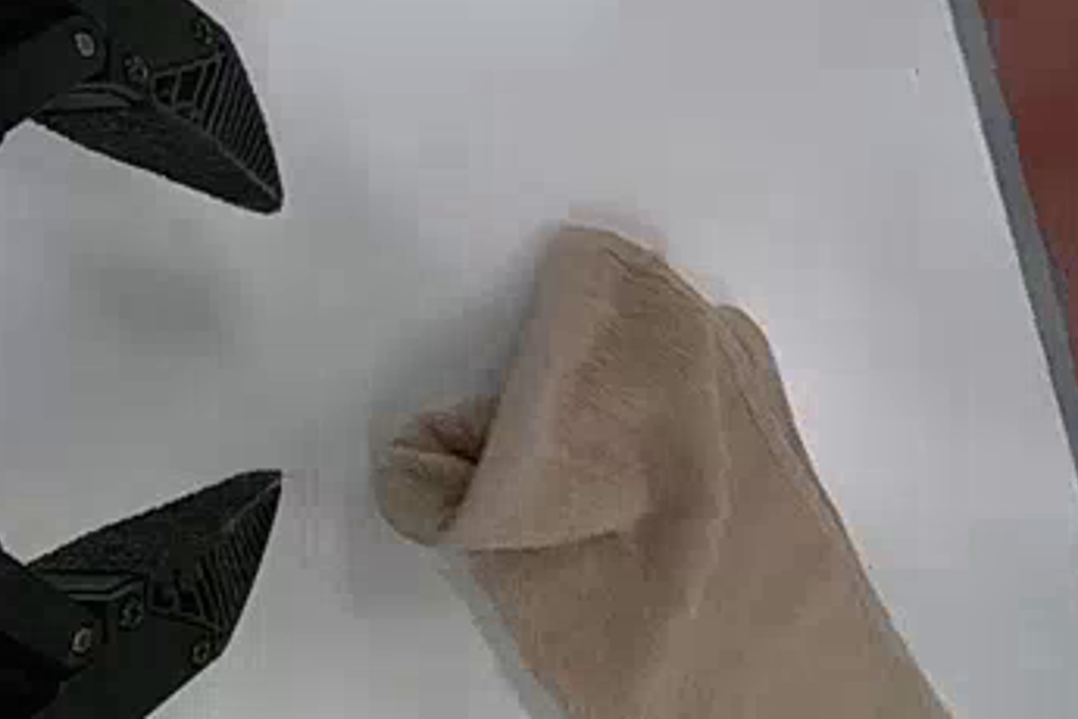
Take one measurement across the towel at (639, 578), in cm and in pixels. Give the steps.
Physical span: about 16.7 cm
Edge pixels: (535, 675), (795, 436)
Span in pixels = sqrt((795 - 535)^2 + (675 - 436)^2) = 353 px
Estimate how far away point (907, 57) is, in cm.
37.2
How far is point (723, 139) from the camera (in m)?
0.318
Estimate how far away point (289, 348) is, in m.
0.247
